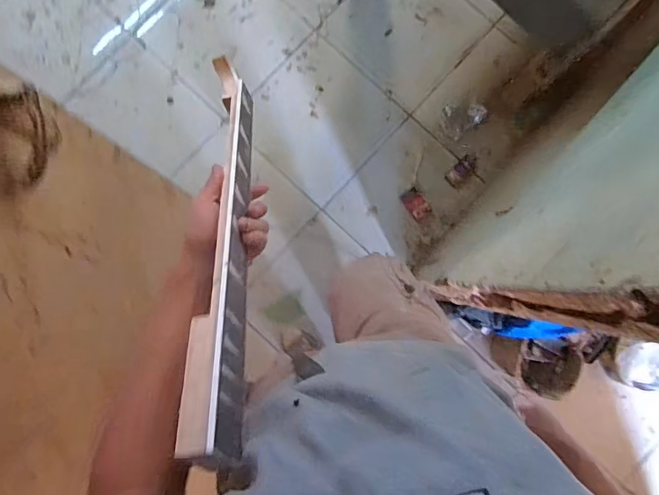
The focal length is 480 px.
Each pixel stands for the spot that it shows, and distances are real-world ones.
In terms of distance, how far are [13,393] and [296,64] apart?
4.126ft

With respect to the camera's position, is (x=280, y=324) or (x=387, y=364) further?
(x=280, y=324)

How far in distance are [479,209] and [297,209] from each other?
0.54 meters

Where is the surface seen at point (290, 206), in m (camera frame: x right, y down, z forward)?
(-0.118, -0.122, 1.444)

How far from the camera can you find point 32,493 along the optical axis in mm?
437

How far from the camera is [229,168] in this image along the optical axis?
0.57 metres

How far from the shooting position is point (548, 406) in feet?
4.14

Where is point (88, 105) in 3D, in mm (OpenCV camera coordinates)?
(-722, -425, 1438)

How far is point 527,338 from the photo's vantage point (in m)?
1.29

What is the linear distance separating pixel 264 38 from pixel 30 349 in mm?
1249

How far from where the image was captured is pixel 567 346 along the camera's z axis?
131.0 centimetres

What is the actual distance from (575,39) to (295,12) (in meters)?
0.86

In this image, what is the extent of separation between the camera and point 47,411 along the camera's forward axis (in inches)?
18.51

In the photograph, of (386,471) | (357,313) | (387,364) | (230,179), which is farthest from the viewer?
(357,313)

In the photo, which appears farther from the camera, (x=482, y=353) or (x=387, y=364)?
(x=482, y=353)

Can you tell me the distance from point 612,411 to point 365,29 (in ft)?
4.37

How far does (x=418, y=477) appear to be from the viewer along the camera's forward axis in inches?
11.45

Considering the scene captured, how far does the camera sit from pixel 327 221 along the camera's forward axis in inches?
56.62

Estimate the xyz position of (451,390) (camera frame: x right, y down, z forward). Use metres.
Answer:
(0.102, 0.120, 0.402)

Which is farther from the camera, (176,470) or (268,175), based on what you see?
(268,175)

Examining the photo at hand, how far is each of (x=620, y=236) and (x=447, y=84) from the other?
3.493ft

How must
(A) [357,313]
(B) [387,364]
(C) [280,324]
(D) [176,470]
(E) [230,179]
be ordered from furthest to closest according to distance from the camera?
(C) [280,324] > (A) [357,313] > (E) [230,179] > (B) [387,364] > (D) [176,470]

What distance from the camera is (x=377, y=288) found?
2.577ft
